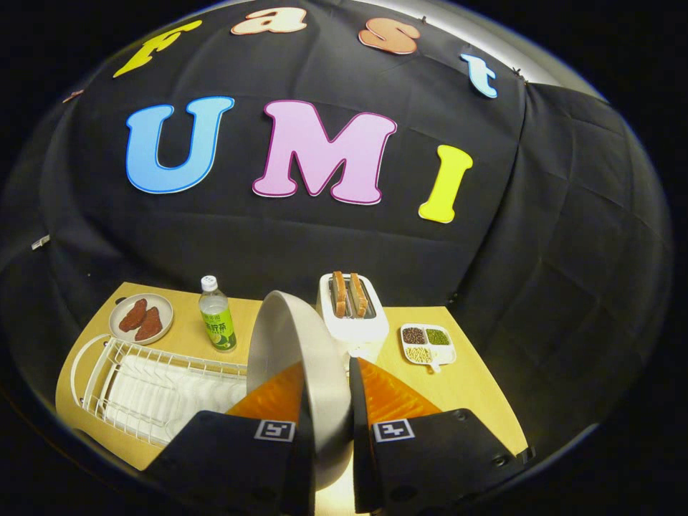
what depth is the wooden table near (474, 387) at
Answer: 42.3 cm
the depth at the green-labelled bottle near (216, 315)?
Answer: 36.3 cm
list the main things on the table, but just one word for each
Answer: plate, bottle, rack, toaster, tray
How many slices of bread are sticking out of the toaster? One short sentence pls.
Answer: There are two slices of bread in the toaster.
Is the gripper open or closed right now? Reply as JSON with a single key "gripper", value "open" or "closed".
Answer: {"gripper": "closed"}
